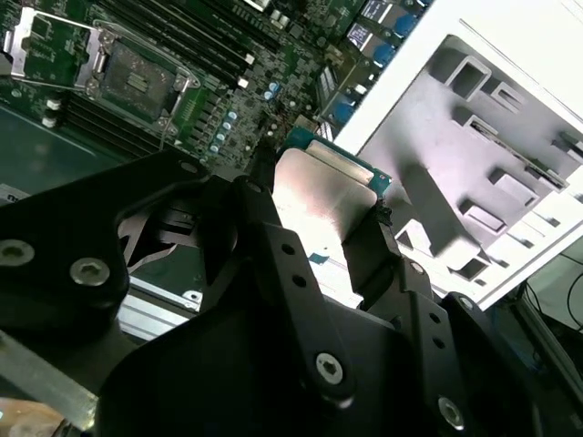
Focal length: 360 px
- Estimate the camera's range to the cpu at pixel [323, 195].
- 14.4 centimetres.
- Tell me if pixel [289, 16] is nearer to the camera than 20 centimetres.
- No.
- Estimate depth: pixel [456, 114].
- 36.9 centimetres.
- Need depth of pixel [416, 266] from the camera.
- 12.1 centimetres.
